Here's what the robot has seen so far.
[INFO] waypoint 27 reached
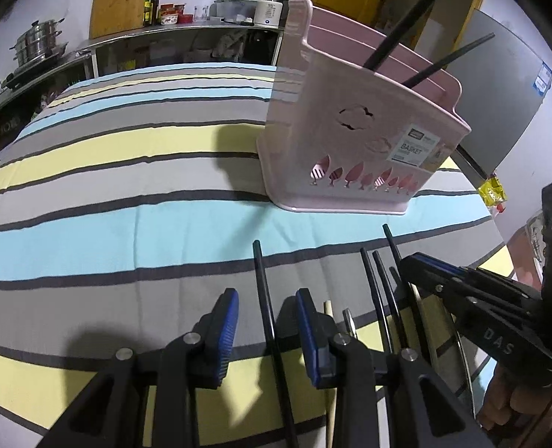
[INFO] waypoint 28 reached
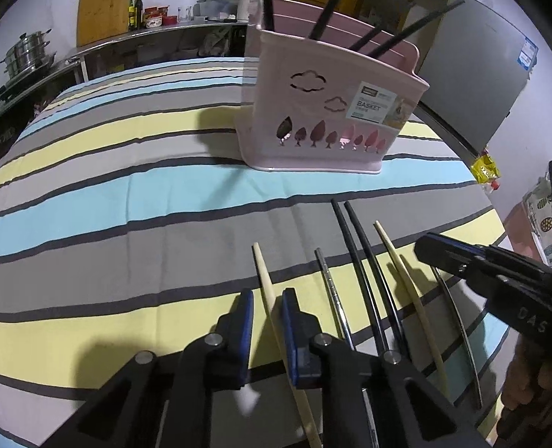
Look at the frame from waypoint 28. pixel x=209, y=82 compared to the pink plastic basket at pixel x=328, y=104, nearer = pink plastic basket at pixel x=328, y=104
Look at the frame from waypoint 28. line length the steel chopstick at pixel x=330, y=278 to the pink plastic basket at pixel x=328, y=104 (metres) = 0.121
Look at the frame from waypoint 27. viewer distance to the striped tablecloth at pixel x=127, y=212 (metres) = 0.131
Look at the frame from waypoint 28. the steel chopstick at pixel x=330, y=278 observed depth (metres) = 0.136
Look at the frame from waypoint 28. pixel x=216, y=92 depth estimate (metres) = 0.248
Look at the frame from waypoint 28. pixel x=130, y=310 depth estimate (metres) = 0.101
